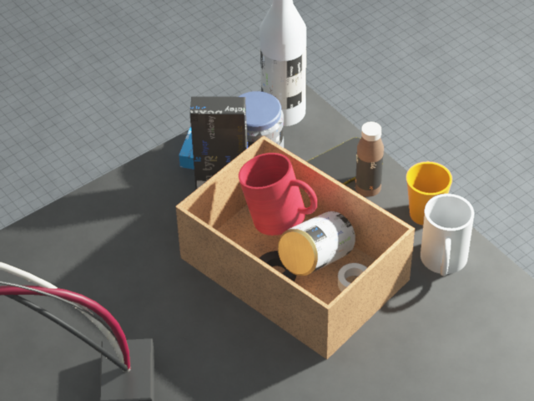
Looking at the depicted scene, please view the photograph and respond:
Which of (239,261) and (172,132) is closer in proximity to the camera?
(239,261)

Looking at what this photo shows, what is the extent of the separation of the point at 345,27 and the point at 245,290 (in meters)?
1.981

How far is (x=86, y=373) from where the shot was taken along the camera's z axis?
1988 mm

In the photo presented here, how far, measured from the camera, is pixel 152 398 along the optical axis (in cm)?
191.6

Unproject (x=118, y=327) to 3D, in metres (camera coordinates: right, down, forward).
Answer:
(-0.205, 0.176, 1.875)

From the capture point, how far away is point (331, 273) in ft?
6.907

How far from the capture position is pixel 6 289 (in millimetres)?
1773

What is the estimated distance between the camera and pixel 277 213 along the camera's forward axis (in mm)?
2045

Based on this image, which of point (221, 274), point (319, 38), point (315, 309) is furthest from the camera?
point (319, 38)

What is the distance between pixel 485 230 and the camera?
3373 millimetres

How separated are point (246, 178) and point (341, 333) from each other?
28.2 centimetres

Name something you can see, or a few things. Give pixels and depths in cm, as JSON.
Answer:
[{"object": "can", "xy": [316, 243], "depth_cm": 201.6}, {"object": "mug", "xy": [274, 194], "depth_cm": 202.1}]

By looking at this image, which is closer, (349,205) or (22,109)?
(349,205)

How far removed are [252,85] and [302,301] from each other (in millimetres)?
1858

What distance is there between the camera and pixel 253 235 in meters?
2.161

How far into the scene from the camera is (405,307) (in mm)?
2062

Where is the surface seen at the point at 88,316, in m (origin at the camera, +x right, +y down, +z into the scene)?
(-0.244, 0.157, 1.841)

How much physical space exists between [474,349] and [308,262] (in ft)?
0.911
